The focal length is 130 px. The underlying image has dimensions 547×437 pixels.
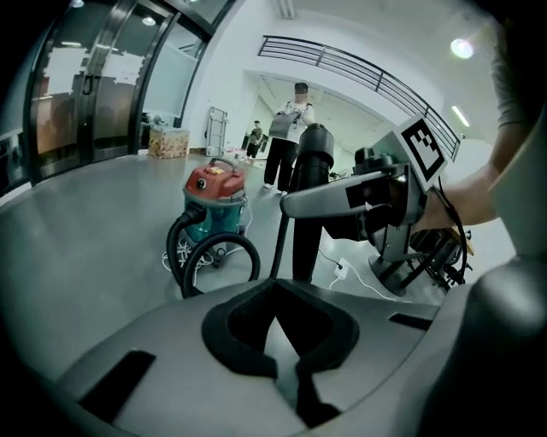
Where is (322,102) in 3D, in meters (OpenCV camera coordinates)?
(1.432, -3.335, 2.922)

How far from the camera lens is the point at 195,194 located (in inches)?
18.53

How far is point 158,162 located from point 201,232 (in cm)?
189.6

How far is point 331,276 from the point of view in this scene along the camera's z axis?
82.4cm

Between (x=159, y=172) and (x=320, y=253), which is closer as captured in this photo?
(x=320, y=253)

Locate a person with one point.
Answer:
[291, 137]

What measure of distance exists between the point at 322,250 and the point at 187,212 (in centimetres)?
103.0

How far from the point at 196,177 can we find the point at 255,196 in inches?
44.53

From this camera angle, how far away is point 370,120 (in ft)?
8.413

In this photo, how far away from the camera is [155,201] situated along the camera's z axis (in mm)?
829

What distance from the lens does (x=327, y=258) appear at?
3.250ft

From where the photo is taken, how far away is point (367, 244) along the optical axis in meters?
1.524

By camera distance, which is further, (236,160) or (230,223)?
(236,160)

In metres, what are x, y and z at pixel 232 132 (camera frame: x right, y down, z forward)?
(-1.245, -2.501, 3.365)

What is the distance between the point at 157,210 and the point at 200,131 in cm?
252.7

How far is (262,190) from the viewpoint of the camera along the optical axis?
1873 millimetres

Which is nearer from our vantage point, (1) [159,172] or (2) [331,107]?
(1) [159,172]

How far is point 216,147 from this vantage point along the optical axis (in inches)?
113.14
